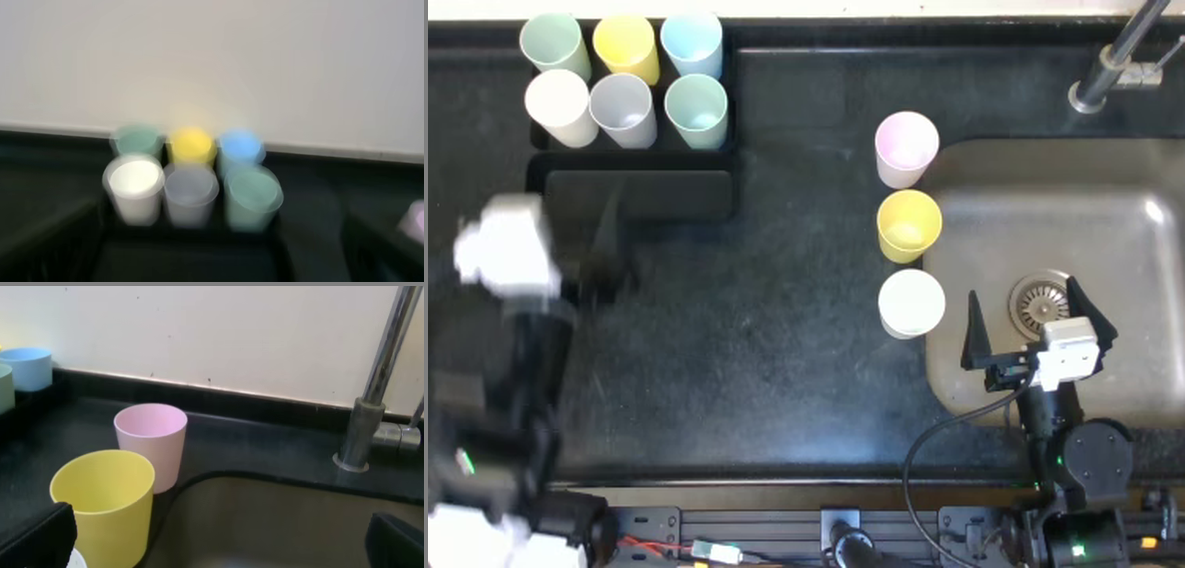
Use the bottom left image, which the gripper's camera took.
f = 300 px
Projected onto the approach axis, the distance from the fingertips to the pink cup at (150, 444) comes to 0.175 m.
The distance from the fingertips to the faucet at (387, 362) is 0.326 m.
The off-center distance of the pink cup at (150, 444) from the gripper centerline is 0.076 m left.
